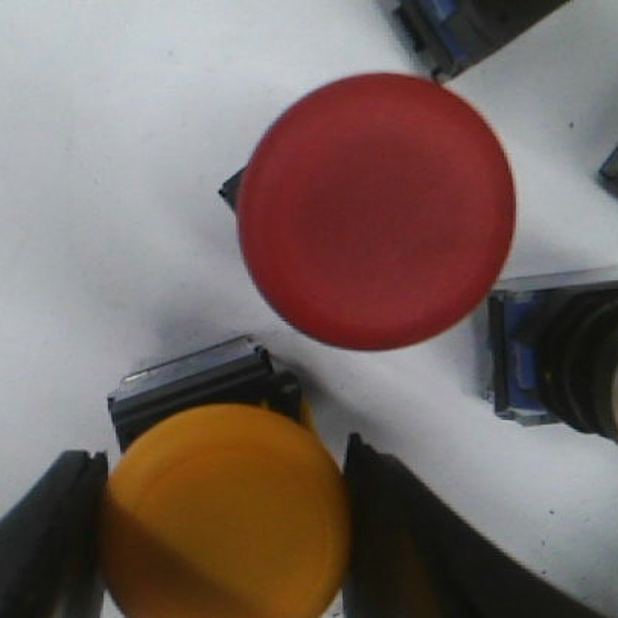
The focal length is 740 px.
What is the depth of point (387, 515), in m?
0.105
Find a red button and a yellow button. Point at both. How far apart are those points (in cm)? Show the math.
Red button: at (378, 194), depth ~ 10.1 cm
Yellow button: at (226, 509), depth ~ 10.8 cm
Difference in the image plane ~ 4.9 cm
Depth difference = 10.8 - 10.1 = 0.7 cm
Straight-line distance = sqrt(difference in the image plane**2 + depth difference**2) = sqrt(4.9**2 + 0.7**2) = 4.9 cm
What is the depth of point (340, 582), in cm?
11.1
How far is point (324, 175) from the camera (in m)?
0.101
